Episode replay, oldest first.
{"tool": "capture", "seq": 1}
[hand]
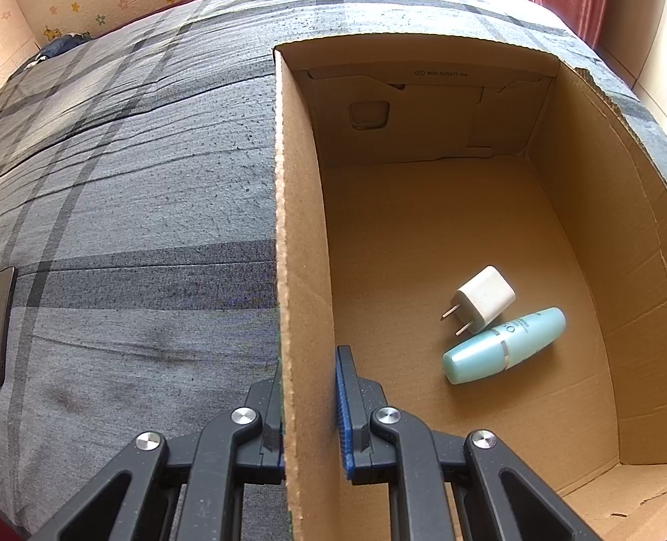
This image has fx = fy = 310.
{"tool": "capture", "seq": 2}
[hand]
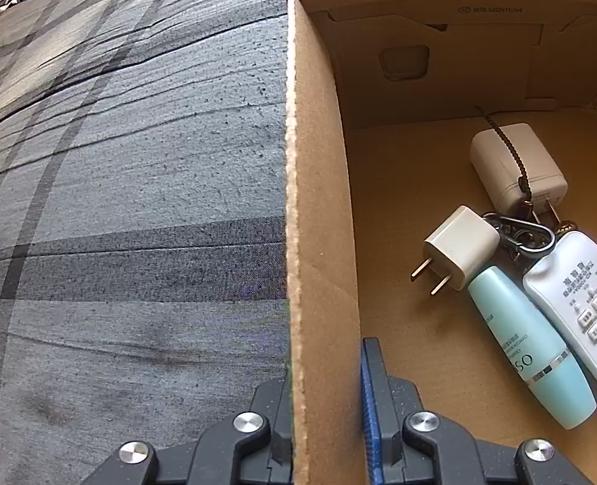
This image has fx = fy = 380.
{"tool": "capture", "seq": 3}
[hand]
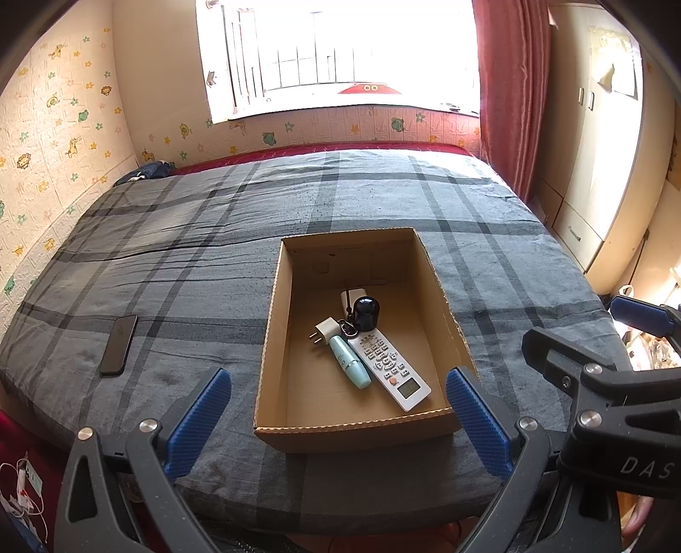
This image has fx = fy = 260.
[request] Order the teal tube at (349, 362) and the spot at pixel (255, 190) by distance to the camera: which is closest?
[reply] the teal tube at (349, 362)
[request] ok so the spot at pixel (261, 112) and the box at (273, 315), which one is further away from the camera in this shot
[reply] the spot at pixel (261, 112)
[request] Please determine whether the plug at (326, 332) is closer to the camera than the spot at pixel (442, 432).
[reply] no
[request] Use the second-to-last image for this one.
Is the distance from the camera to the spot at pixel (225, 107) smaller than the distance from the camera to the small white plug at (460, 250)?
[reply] no
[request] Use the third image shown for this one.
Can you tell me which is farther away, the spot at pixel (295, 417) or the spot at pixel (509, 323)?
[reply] the spot at pixel (509, 323)
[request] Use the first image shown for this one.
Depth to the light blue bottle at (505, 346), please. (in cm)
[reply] ~15.3 centimetres
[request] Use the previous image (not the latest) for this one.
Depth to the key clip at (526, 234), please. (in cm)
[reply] ~16.3 centimetres
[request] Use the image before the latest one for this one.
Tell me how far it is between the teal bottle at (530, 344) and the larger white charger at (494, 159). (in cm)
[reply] ~10.1 centimetres
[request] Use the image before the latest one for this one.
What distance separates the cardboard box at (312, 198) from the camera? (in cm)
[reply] ~10.5 centimetres
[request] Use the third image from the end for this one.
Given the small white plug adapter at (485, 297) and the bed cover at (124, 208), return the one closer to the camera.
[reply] the small white plug adapter
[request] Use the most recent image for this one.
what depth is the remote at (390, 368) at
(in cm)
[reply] ~33.7 centimetres
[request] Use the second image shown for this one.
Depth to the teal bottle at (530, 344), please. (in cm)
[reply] ~13.7 centimetres
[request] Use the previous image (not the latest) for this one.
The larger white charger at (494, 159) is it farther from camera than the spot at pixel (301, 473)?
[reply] yes
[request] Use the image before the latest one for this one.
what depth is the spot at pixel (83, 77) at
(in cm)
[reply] ~40.7 centimetres
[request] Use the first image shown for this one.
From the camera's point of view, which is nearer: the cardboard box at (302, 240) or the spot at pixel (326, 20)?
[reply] the cardboard box at (302, 240)
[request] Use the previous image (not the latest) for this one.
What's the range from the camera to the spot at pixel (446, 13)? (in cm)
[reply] ~16.8 centimetres
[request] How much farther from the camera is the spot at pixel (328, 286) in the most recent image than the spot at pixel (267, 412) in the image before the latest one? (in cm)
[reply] 39.4 centimetres
